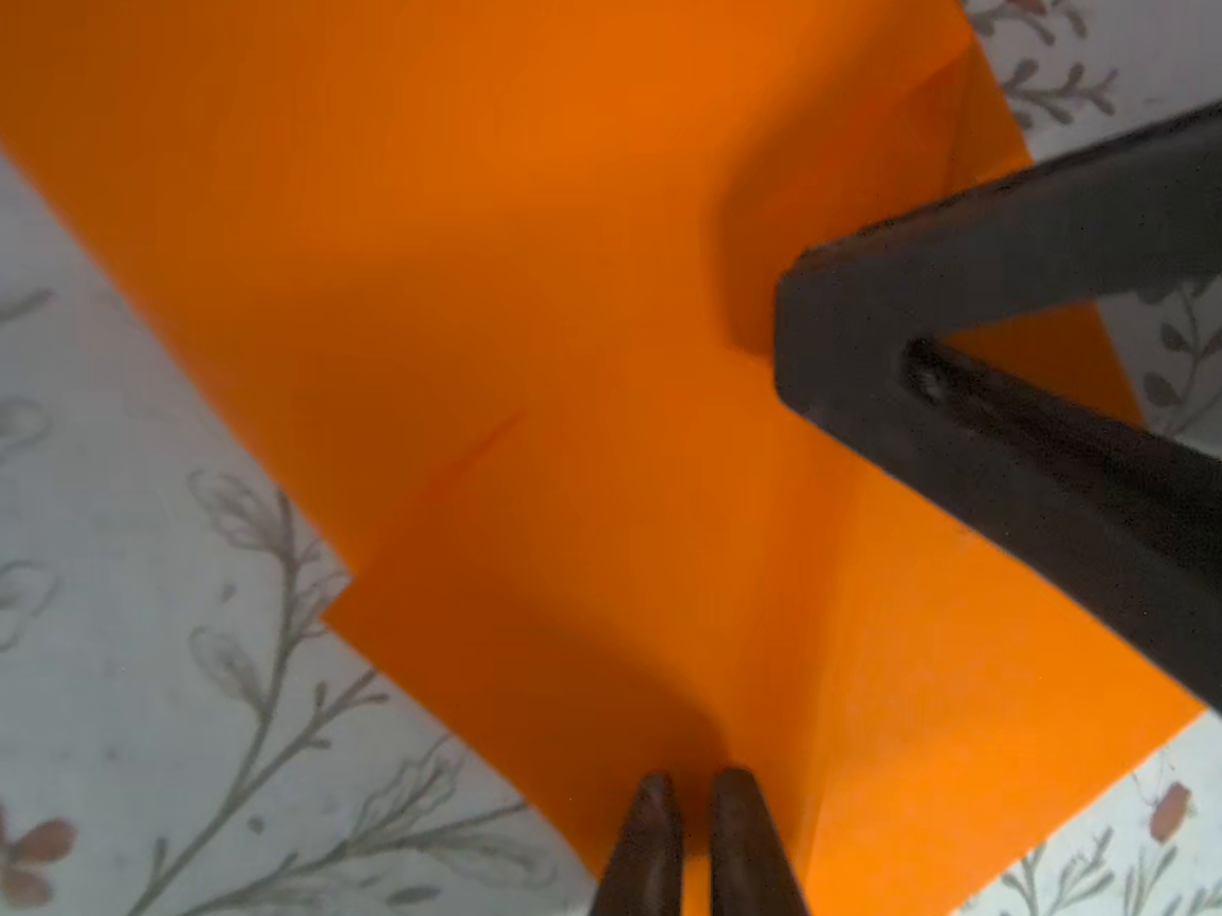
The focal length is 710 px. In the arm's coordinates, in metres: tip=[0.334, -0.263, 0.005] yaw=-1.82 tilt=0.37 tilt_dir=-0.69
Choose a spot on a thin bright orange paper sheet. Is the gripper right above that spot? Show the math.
Thin bright orange paper sheet: pixel (443, 76)
Going straight down, the gripper lands at: (694, 797)
Error right in the image ~ -0.028 m
Error up in the image ~ 0.087 m
Image right, in the arm's axes = (cos(yaw), sin(yaw)) = (cos(-1.82), sin(-1.82)) = (-0.247, -0.969)
Image up, in the arm's axes = (-sin(yaw), cos(yaw)) = (0.969, -0.247)
Move = error right * image right + error up * image up = -0.028 * (-0.247, -0.969) + 0.087 * (0.969, -0.247) = (0.091, 0.006) m
Goal = tip + move = (0.334, -0.263) + (0.091, 0.006) = (0.425, -0.257) m
Distance to move = sqrt(0.091**2 + 0.006**2) = 0.091 m
Lined up (within 0.02 m)? 0.091 >= 0.02, so no
